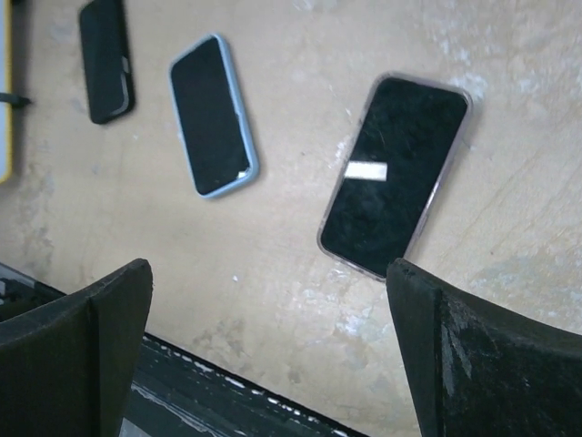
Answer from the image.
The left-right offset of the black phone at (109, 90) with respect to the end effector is 7.6 in left.
